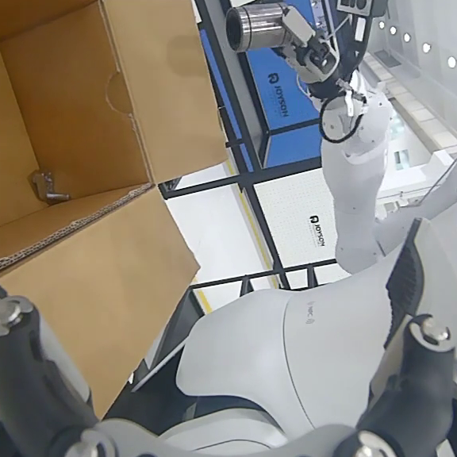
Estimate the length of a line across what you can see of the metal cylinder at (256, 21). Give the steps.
Real span ~ 5.6 cm
Edges: (255, 4), (259, 48)
Apparent span = sqrt((259 - 255)**2 + (48 - 4)**2) = 44 px
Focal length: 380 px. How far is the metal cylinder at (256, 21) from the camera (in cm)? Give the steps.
Distance from the camera = focal length * real span / apparent span = 380 * 5.6 / 44 = 48.4 cm
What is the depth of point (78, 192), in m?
0.498
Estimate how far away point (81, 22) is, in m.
0.439
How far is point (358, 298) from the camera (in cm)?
49.3
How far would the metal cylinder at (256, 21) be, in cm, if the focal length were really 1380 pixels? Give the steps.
Distance from the camera = focal length * real span / apparent span = 1380 * 5.6 / 44 = 175.6 cm
